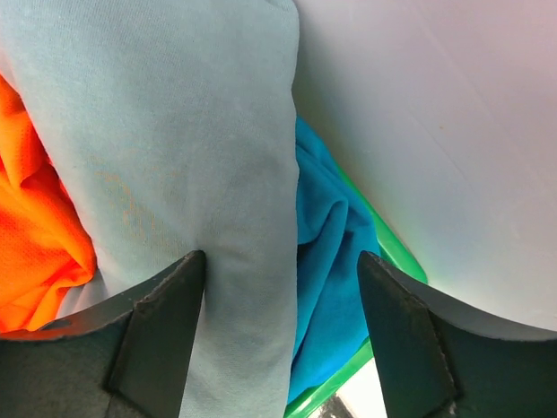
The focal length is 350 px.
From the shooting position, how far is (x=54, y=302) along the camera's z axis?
0.590 feet

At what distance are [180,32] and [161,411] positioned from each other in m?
0.120

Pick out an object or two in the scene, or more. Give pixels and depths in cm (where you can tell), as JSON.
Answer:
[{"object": "grey-blue shirt", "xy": [174, 148], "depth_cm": 12.9}, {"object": "teal-blue shirt", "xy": [327, 256], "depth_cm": 16.8}, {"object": "white wall", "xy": [442, 113]}, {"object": "orange-red shirt", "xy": [30, 229], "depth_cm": 16.8}]

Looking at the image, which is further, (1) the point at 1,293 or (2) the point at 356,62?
(1) the point at 1,293

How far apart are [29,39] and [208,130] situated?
0.211ft

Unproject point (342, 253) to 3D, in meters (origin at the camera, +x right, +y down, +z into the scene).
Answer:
(0.031, 0.022, 0.170)

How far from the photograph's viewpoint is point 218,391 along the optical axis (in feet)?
0.472

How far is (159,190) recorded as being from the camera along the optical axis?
13.2 cm

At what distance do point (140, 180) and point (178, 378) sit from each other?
2.77 inches

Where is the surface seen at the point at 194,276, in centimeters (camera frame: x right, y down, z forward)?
(-3.1, 2.5, 13.0)

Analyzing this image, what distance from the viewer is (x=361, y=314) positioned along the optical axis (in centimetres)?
17.2

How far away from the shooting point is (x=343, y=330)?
17.2cm

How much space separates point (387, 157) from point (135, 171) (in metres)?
0.108

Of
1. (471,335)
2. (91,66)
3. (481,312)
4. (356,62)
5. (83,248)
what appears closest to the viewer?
(471,335)

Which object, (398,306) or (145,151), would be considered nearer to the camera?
(398,306)

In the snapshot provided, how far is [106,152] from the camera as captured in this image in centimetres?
12.9

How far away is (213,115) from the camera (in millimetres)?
127

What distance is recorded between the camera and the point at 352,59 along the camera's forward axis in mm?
143
